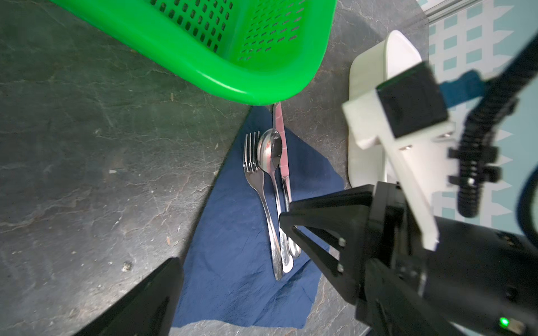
Lining my fingers up with the silver knife takes a sideways move of 0.7 inches to the right.
The fingertips would come level with the fork after a forward move of 4.7 inches.
To be level with the silver spoon, the gripper must still advance 4.9 inches.
To face the silver spoon head-on, the hand should translate 0.0 inches to the left and 0.5 inches up.
The horizontal and vertical correction to target the dark navy square paper napkin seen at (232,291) is 1.5 inches to the left and 4.2 inches down.
Seen from the wrist camera, the fork is offset from the fingertips by 0.8 inches to the left.
